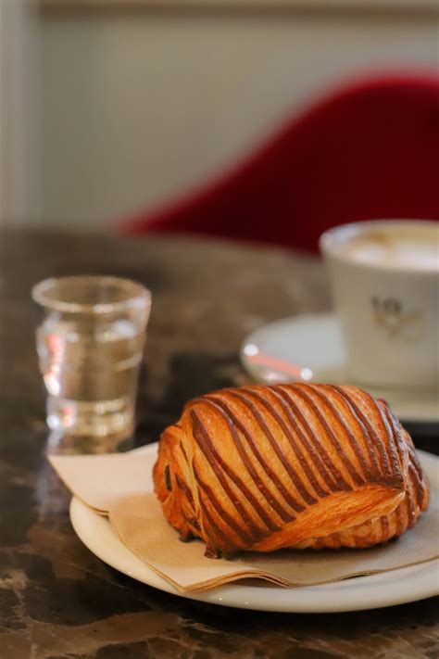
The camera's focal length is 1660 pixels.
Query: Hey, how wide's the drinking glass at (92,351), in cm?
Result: 5.4 centimeters.
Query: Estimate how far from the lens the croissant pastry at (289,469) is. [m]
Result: 0.655 meters.
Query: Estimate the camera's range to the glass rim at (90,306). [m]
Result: 0.880 meters.
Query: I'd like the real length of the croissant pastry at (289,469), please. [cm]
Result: 10.6 centimeters.
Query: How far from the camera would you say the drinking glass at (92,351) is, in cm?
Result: 86.6 centimeters.
